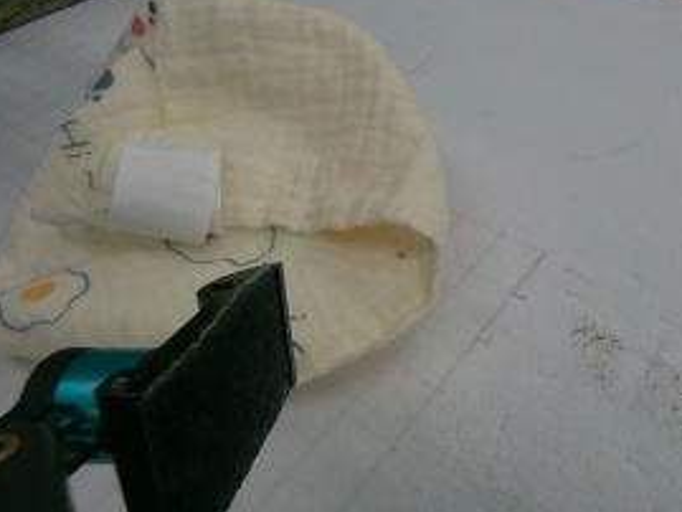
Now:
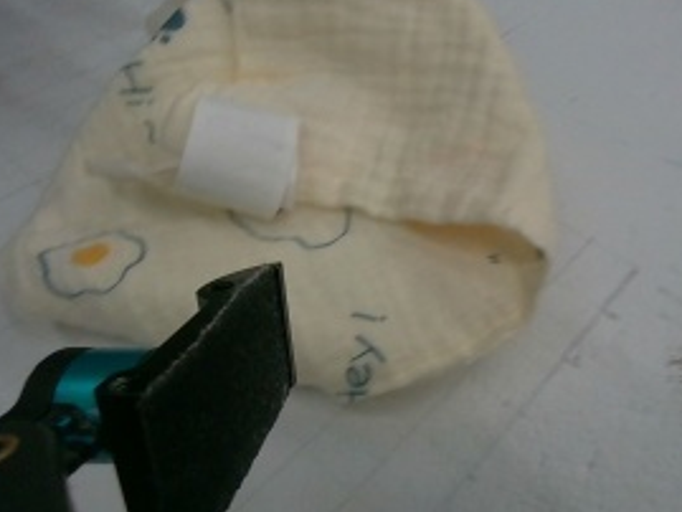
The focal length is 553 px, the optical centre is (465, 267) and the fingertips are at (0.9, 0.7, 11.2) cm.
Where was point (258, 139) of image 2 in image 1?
[183, 173]
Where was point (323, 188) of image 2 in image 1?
[248, 212]
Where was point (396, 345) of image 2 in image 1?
[316, 339]
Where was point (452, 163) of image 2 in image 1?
[357, 176]
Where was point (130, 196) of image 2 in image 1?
[76, 239]
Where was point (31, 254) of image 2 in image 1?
out of view
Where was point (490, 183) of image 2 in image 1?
[387, 189]
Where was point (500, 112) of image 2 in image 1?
[396, 127]
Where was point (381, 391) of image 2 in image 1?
[306, 380]
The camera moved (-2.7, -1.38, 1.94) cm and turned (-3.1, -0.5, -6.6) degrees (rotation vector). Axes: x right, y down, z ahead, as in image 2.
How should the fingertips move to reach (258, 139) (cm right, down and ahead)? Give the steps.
In image 1: (183, 173)
Lens distortion: small
With the camera's turn undone = (183, 173) rotated by (3.1, 0.5, 6.6) degrees = (200, 110)
Disparity in x = 200 - 258 = -58 px
Pixels from centre = 200 - 465 = -265 px
Depth = (focal length * move right - pixels from centre * move ahead) / disparity = (553 * (-2.7) - (-265) * 1.94) / (-58) = (-1493.1 - (-514.1)) / (-58) = -979 / (-58) = 16.9 cm
Right of the camera = (x - centre x) * depth / focal length = (258 - 465) * 16.9 / 553 = -6.3 cm
Down from the camera = (y - centre y) * depth / focal length = (139 - 267) * 16.9 / 553 = -3.9 cm
From the fingertips = (right, down, depth) - fingertips = (-6.3, -3.9, 16.9) - (0.9, 0.7, 11.2) = (-7.2, -4.6, 5.7) cm
Would closing now pinch that exact spot? no
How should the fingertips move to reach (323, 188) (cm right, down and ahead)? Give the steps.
In image 1: (248, 212)
Lens distortion: small
With the camera's turn undone = (248, 212) rotated by (3.1, 0.5, 6.6) degrees = (261, 157)
Disparity in x = 261 - 323 = -62 px
Pixels from centre = 261 - 465 = -204 px
Depth = (focal length * move right - pixels from centre * move ahead) / disparity = (553 * (-2.7) - (-204) * 1.94) / (-62) = (-1493.1 - (-395.76)) / (-62) = -1097.34 / (-62) = 17.7 cm
Right of the camera = (x - centre x) * depth / focal length = (323 - 465) * 17.7 / 553 = -4.5 cm
Down from the camera = (y - centre y) * depth / focal length = (188 - 267) * 17.7 / 553 = -2.5 cm
From the fingertips = (right, down, depth) - fingertips = (-4.5, -2.5, 17.7) - (0.9, 0.7, 11.2) = (-5.4, -3.2, 6.5) cm
Would closing now pinch that exact spot? no
